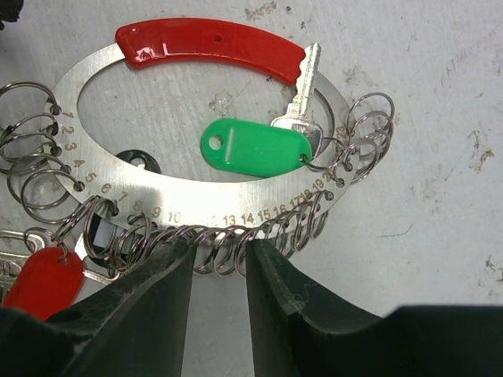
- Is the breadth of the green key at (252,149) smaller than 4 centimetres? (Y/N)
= Y
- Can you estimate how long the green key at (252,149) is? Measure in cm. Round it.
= 5
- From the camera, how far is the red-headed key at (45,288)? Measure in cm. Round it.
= 15
